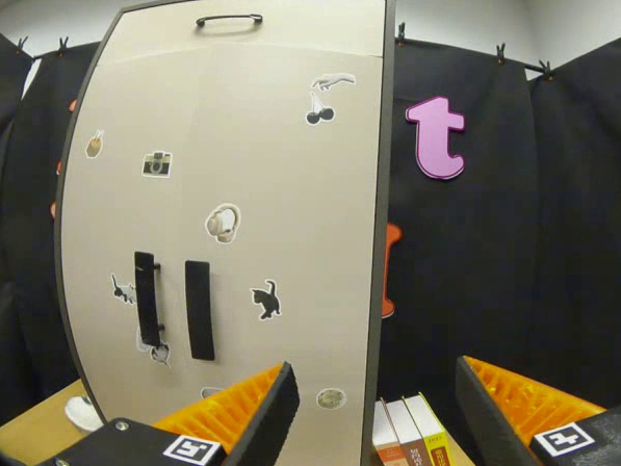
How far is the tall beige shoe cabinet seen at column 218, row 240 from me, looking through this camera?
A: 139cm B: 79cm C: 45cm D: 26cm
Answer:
C
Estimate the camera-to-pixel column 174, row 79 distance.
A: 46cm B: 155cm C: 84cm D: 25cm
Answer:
A
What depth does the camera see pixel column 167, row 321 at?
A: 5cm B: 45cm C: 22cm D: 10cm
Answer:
B
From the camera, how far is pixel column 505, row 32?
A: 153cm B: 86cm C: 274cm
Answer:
A
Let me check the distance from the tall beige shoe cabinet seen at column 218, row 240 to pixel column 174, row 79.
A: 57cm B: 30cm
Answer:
B
